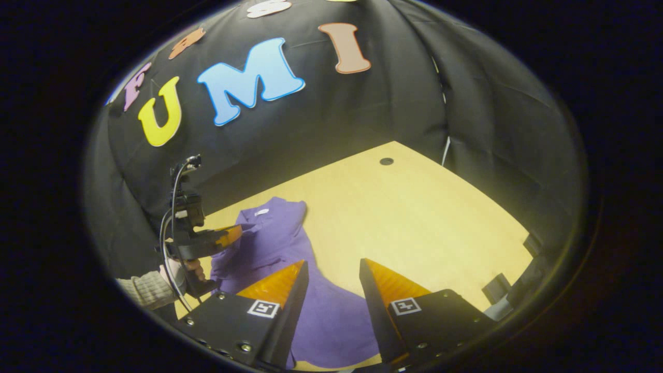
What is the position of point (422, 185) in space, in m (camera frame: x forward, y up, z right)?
(0.451, 0.019, 0.274)

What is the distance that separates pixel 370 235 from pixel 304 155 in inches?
17.75

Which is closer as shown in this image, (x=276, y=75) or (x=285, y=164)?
(x=276, y=75)

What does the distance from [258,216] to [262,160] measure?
252 mm

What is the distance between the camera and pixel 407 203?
417 mm

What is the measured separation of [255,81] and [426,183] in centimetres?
68.1

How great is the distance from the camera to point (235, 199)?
68.3 centimetres

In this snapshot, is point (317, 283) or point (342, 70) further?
point (342, 70)

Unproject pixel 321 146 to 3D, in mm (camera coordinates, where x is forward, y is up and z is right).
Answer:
(657, 203, -42)

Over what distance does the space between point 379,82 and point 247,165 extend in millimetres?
673

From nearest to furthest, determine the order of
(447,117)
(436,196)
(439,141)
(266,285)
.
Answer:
(266,285) < (436,196) < (447,117) < (439,141)

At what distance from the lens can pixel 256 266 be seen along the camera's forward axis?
36.0 centimetres

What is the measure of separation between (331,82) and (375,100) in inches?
8.24

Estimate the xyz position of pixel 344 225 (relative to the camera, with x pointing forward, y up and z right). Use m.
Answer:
(0.422, -0.103, 0.032)

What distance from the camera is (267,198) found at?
2.104 ft

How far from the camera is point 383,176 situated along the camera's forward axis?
54.4cm

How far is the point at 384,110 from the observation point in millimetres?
624

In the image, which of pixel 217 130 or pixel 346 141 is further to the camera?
pixel 346 141

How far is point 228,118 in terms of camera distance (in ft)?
1.528

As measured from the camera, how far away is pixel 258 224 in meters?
0.513

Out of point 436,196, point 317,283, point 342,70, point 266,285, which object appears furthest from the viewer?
point 342,70

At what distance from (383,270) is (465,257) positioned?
27.5 cm

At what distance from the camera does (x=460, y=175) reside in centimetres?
63.7
